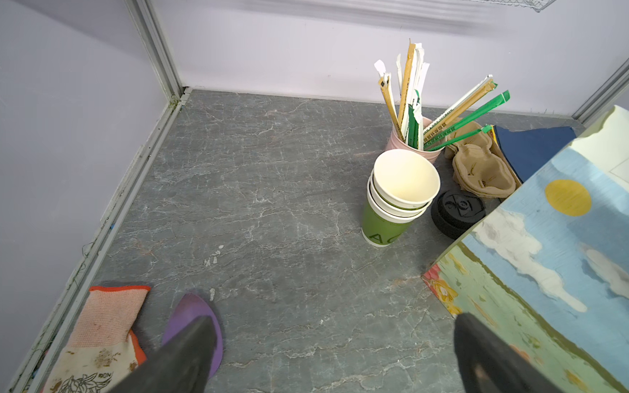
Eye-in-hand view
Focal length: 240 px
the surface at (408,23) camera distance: 54.6 centimeters
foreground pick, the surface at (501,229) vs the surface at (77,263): the surface at (501,229)
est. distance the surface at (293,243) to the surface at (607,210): 35.6 centimeters
